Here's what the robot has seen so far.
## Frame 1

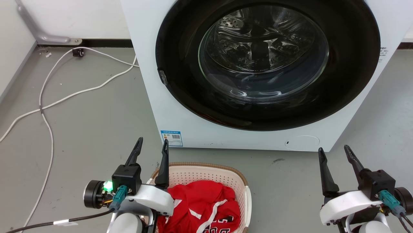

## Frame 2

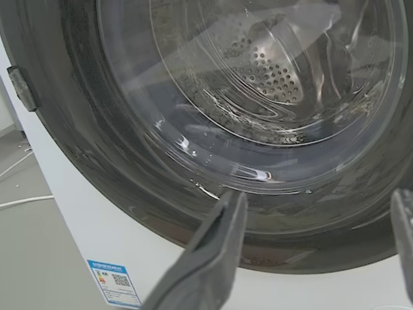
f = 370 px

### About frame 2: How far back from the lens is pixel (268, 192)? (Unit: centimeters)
approx. 41.7cm

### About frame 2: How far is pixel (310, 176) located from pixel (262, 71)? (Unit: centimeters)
approx. 12.6cm

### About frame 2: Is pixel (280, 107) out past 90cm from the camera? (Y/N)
N

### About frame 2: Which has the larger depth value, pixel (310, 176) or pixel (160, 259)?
pixel (160, 259)

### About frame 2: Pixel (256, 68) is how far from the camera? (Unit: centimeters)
approx. 40.9cm

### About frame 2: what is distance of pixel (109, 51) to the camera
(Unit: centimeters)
approx. 41.7cm

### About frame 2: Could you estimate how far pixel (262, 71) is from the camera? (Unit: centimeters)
approx. 40.8cm

